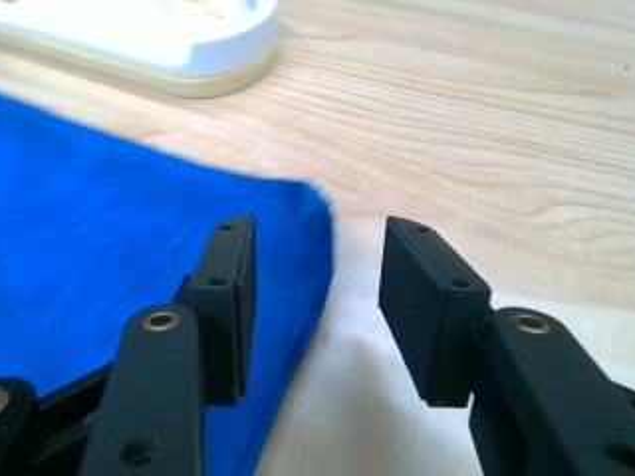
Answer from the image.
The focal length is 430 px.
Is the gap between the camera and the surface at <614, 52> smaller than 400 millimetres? Yes.
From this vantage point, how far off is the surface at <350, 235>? About 148 millimetres.
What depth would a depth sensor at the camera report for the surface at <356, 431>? About 113 millimetres.
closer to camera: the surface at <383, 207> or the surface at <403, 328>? The surface at <403, 328>.
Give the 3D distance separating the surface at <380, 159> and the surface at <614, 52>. About 131 millimetres.
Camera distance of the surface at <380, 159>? About 168 millimetres.
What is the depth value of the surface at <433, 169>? About 166 millimetres.
